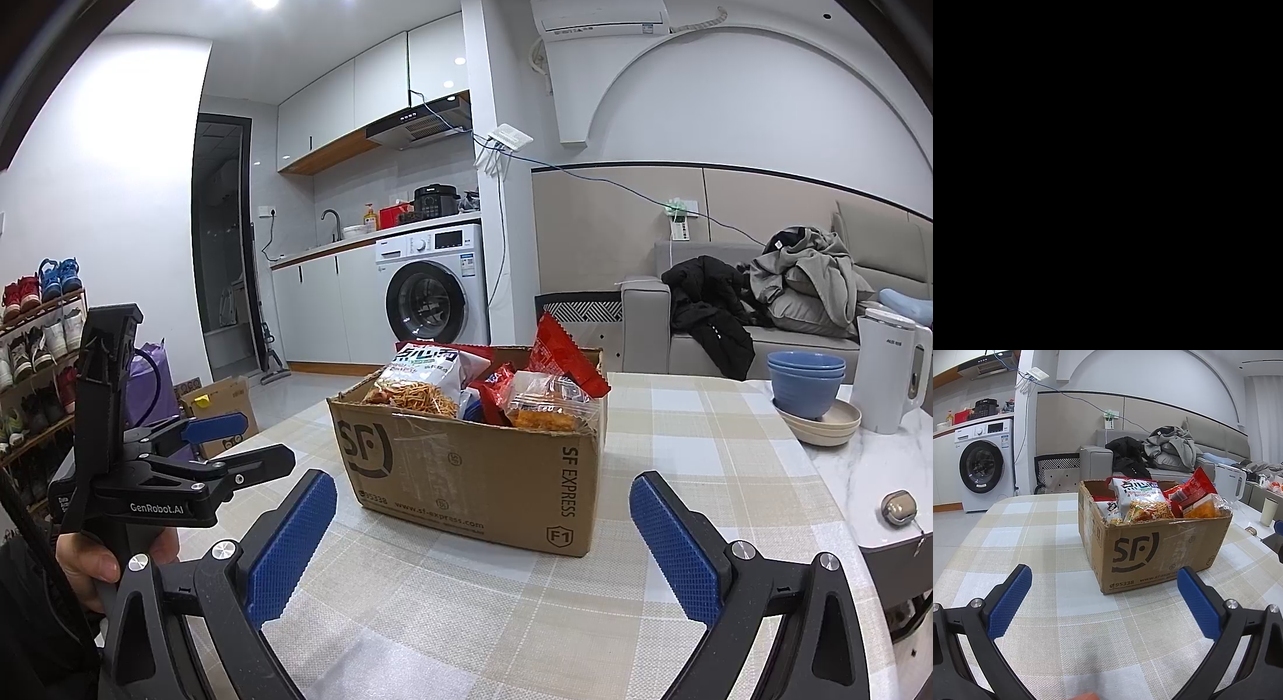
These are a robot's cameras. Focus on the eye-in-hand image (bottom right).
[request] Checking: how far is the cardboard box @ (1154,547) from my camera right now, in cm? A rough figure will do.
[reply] 24 centimetres.
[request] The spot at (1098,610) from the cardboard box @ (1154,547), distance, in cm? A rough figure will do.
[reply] 14 centimetres.
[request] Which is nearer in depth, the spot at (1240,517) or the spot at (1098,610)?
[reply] The spot at (1098,610).
